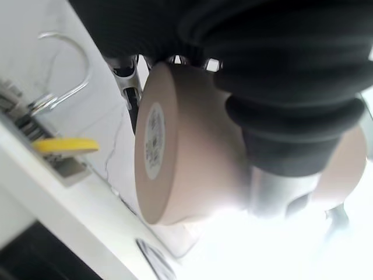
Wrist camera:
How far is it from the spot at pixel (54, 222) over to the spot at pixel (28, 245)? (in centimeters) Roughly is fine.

8 cm

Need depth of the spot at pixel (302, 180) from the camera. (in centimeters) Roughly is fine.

7 cm

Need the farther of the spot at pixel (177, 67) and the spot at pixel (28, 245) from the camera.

the spot at pixel (28, 245)

